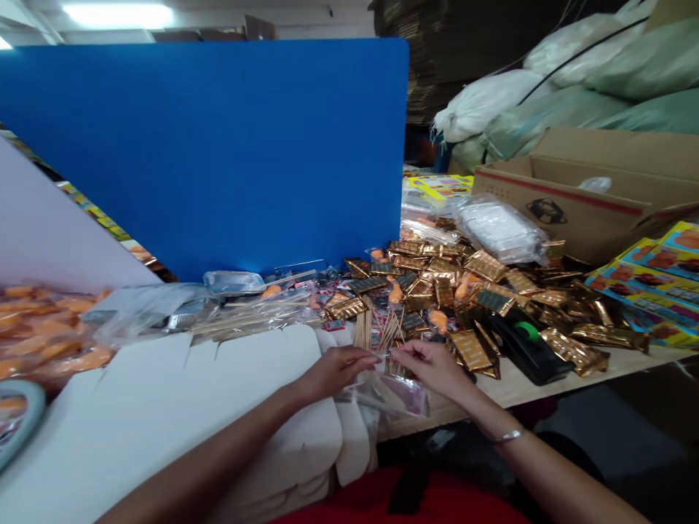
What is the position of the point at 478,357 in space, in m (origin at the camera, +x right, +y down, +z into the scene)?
(0.243, 0.238, 0.413)

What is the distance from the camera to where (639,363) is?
0.398m

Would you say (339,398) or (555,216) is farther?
(555,216)

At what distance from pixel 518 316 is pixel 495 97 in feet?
3.928

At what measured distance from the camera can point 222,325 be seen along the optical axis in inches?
19.85

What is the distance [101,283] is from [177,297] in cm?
29.2

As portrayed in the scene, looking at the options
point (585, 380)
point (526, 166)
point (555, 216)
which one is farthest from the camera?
point (526, 166)

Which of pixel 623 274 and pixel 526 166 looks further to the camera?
pixel 526 166

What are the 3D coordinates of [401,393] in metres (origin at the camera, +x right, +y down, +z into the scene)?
(0.091, 0.300, 0.389)

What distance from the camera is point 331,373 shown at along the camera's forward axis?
12.10 inches

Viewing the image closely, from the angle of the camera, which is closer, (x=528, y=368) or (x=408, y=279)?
(x=528, y=368)

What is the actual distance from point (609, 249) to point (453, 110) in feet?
3.561

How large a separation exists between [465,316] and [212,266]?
62.4 cm

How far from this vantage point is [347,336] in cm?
49.6

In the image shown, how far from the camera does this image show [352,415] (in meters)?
0.330

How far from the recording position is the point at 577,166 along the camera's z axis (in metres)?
0.672

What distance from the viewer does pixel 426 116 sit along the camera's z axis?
3.921 ft

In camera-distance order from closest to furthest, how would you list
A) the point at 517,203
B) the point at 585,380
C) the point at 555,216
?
the point at 585,380
the point at 555,216
the point at 517,203

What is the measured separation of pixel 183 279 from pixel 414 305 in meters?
0.584

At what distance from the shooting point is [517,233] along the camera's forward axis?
53.7 centimetres

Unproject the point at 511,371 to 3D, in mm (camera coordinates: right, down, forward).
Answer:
(301, 269, 406)

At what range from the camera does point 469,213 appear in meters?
0.663

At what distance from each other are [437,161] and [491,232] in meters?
1.322
